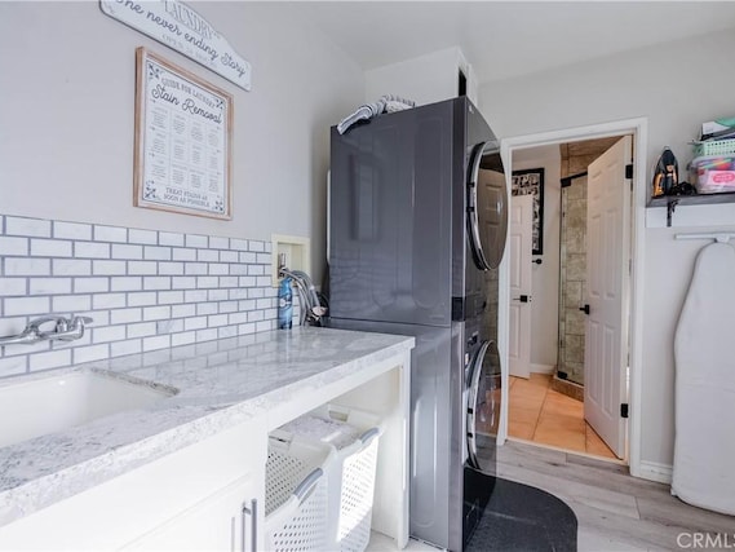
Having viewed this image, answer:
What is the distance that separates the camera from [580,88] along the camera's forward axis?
2.42m

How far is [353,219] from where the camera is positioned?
1.74 meters

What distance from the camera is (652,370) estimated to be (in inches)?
89.0

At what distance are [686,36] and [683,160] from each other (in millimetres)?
695

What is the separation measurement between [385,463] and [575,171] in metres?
3.85

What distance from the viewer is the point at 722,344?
2028mm

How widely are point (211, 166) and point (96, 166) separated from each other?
387 mm

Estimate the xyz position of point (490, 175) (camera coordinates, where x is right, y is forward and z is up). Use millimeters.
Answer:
(540, 1681, 444)

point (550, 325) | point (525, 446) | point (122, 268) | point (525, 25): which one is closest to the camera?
point (122, 268)

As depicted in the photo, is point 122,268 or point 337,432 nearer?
point 122,268

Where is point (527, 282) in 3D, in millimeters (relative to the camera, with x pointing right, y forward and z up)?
(1852, 4425, -76)

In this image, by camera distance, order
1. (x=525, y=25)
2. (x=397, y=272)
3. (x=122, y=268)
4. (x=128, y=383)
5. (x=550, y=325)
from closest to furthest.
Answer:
1. (x=128, y=383)
2. (x=122, y=268)
3. (x=397, y=272)
4. (x=525, y=25)
5. (x=550, y=325)

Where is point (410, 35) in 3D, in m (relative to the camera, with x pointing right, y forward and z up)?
(0.23, 2.08, 1.31)

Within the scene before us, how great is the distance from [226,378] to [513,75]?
8.71 ft

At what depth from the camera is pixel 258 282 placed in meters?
1.63

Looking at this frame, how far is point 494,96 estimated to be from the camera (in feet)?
8.75

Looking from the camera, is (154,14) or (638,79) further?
(638,79)

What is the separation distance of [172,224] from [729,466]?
9.32 feet

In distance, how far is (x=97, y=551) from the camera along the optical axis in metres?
0.54

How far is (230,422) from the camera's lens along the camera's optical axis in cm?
72

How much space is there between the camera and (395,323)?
1.62 metres

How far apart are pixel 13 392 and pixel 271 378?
0.59 metres

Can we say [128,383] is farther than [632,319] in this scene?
No
